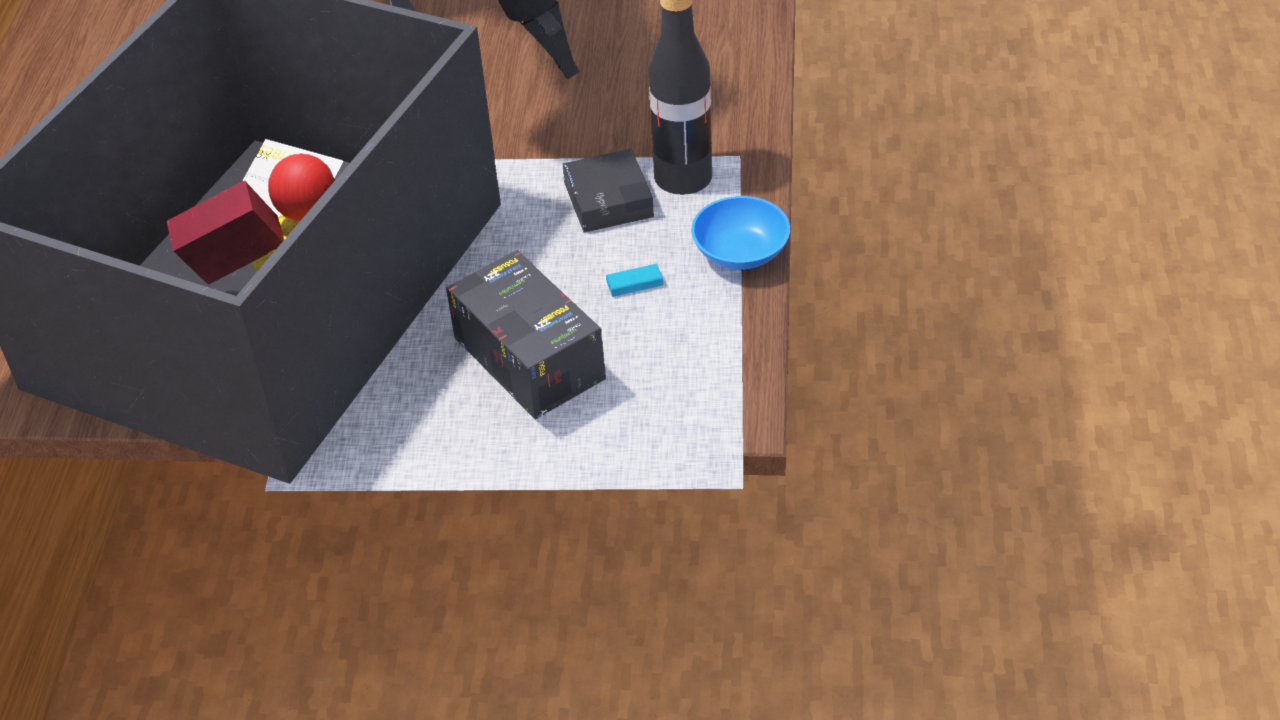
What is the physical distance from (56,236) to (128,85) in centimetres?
15.9

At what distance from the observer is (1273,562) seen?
7.661 ft

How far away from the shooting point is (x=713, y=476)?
5.258 ft

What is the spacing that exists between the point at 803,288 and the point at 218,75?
1.108m

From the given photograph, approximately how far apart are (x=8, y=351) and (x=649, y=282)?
1.953 feet

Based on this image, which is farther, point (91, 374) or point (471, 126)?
point (471, 126)

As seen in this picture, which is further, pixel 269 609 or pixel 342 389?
pixel 269 609

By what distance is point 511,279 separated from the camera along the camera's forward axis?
66.50 inches

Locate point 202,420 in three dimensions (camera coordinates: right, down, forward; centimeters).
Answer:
(-38.3, 5.3, 160.9)

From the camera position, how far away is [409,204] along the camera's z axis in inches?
66.17

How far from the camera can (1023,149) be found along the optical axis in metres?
2.916

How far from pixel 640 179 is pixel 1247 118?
58.53 inches

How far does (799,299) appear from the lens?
106.49 inches

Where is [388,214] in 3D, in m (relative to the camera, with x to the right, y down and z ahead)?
(-0.226, -0.131, 1.649)

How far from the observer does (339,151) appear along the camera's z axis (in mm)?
1903

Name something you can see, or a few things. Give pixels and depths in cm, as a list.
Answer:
- block [225, 232]: 167.7 cm

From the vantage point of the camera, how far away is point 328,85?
6.035 ft

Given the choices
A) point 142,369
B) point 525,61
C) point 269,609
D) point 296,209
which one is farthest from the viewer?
point 269,609
